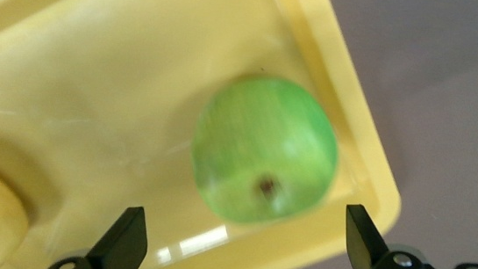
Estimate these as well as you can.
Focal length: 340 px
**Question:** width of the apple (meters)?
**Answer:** ~0.073 metres.

